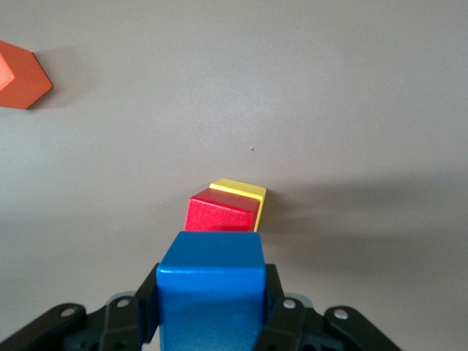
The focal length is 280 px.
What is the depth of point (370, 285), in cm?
29.2
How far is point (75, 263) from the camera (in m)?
0.35
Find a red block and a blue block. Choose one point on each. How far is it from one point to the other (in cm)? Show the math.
Red block: pixel (215, 210), depth ≈ 21.2 cm
Blue block: pixel (212, 272), depth ≈ 13.3 cm
Offset across the image ≈ 2.0 cm
Depth offset = 21.2 − 13.3 = 7.9 cm
Straight-line distance = √(offset across the image² + depth offset²) = √(2.0² + 7.9²) = 8.1 cm
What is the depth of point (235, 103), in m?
0.29
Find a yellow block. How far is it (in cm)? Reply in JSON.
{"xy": [235, 186], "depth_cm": 27.7}
